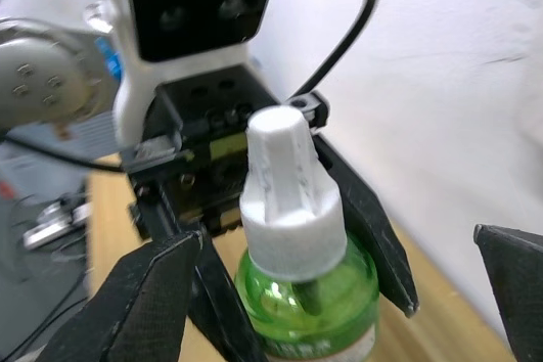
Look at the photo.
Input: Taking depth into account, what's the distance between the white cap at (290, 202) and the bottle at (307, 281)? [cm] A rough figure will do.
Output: 2 cm
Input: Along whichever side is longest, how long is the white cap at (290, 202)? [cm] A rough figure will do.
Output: 4 cm
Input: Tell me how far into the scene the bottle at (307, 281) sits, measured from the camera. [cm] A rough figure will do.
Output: 10 cm
